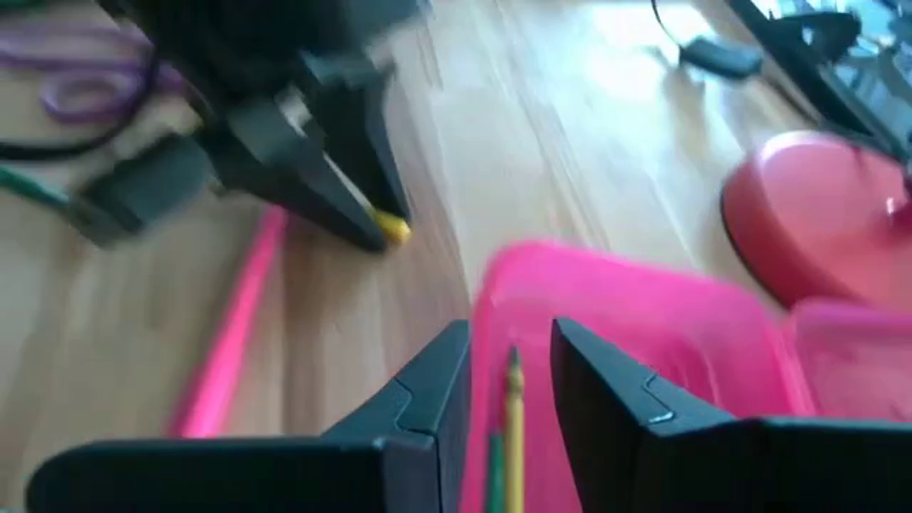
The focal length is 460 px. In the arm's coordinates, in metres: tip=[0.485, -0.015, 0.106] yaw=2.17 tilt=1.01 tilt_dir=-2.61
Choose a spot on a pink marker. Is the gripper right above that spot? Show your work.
Pink marker: pixel (230, 337)
Going straight down, the gripper lands at: (460, 451)
Gap right in the picture ~ -0.099 m
Gap up in the picture ~ 0.039 m
Picture right, in the arm's axes = (cos(yaw), sin(yaw)) = (cos(2.17), sin(2.17)) = (-0.564, 0.826)
Picture up, in the arm's axes = (-sin(yaw), cos(yaw)) = (-0.826, -0.564)
Move = gap right * picture right + gap up * picture up = -0.099 * (-0.564, 0.826) + 0.039 * (-0.826, -0.564) = (0.024, -0.104) m
Goal = tip + move = (0.485, -0.015) + (0.024, -0.104) = (0.509, -0.119) m
Distance to move = sqrt(0.024**2 + (-0.104)**2) = 0.107 m
Lined up (within 0.02 m)? 0.107 >= 0.02, so no
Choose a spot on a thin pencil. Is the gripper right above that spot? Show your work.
Thin pencil: pixel (513, 413)
Going straight down, the gripper lands at: (460, 451)
Gap right in the picture ~ 0.022 m
Gap up in the picture ~ 0.014 m
Picture right, in the arm's axes = (cos(yaw), sin(yaw)) = (cos(2.17), sin(2.17)) = (-0.564, 0.826)
Picture up, in the arm's axes = (-sin(yaw), cos(yaw)) = (-0.826, -0.564)
Move = gap right * picture right + gap up * picture up = 0.022 * (-0.564, 0.826) + 0.014 * (-0.826, -0.564) = (-0.024, 0.010) m
Goal = tip + move = (0.485, -0.015) + (-0.024, 0.010) = (0.461, -0.005) m
Distance to move = sqrt((-0.024)**2 + 0.010**2) = 0.026 m
Lined up (within 0.02 m)? 0.026 >= 0.02, so no
